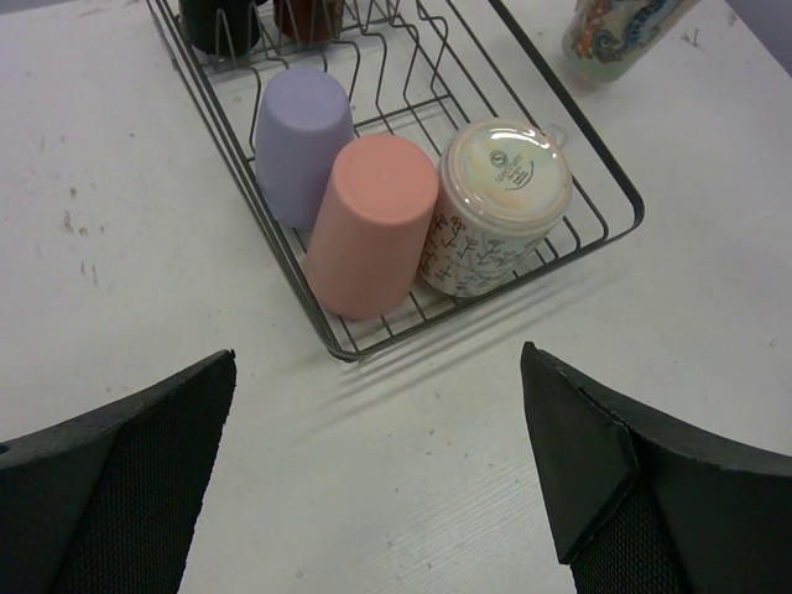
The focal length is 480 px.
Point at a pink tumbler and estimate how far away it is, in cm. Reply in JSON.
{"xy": [380, 197], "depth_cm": 26.0}
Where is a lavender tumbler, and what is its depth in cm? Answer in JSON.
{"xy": [303, 129], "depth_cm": 29.7}
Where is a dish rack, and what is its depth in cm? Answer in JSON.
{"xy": [416, 68], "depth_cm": 49.4}
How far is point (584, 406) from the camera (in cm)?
9.4
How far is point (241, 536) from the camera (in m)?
0.331
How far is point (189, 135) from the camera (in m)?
0.426
